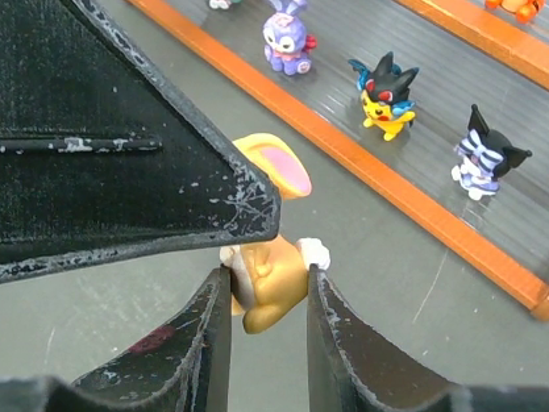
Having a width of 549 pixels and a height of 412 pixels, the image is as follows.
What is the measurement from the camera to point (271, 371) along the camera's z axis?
0.08 m

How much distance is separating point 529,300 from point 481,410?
34.5cm

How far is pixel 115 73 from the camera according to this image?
0.10 m

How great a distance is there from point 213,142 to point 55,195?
0.111 feet

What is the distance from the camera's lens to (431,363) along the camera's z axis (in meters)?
0.35

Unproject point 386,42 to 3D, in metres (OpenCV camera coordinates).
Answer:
(0.104, -0.151, 0.476)

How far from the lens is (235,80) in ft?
1.49

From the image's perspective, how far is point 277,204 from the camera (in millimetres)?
125

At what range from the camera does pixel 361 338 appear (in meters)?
0.09

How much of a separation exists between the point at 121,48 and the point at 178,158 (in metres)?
0.03

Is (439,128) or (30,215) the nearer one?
(30,215)

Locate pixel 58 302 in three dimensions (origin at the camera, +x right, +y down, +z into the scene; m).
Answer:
(-0.165, 0.074, 0.396)

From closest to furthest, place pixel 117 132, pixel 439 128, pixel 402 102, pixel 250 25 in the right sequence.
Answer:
1. pixel 117 132
2. pixel 402 102
3. pixel 439 128
4. pixel 250 25

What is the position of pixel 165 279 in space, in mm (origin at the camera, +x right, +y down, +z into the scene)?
(-83, 56, 395)

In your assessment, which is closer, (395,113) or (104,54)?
(104,54)

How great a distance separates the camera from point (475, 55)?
45.7cm

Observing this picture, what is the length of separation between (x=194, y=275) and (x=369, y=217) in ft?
0.47

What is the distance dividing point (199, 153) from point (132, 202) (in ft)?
0.06

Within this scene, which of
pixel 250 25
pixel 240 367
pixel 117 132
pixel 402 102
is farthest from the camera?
pixel 250 25

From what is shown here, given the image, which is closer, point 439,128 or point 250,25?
point 439,128

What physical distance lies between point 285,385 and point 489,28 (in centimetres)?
26.0

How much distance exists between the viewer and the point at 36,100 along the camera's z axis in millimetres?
95

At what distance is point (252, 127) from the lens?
45.1cm
